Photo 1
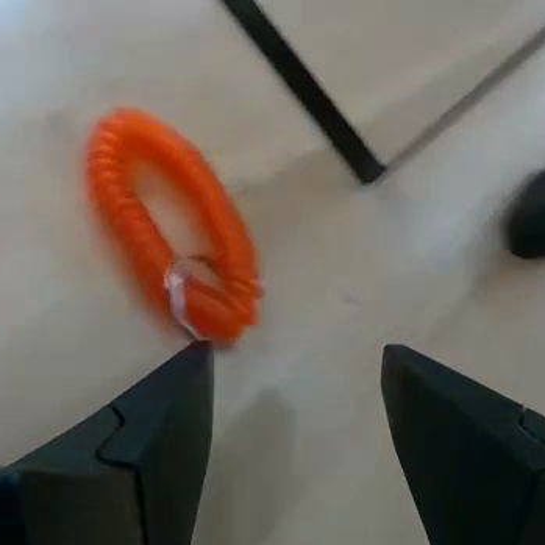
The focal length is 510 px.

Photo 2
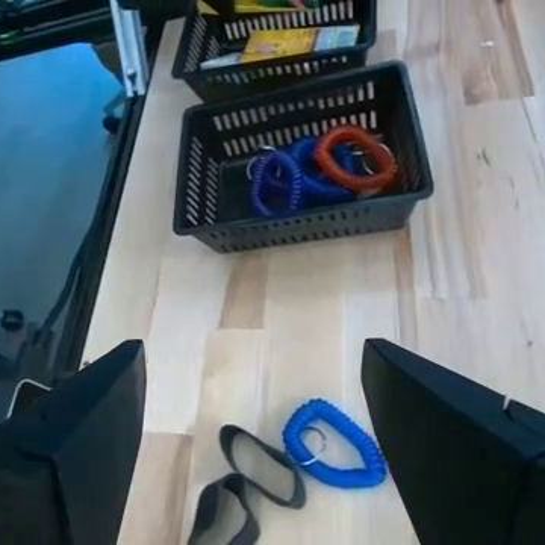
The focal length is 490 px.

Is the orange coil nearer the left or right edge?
right
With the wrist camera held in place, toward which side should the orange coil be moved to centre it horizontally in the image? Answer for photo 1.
right
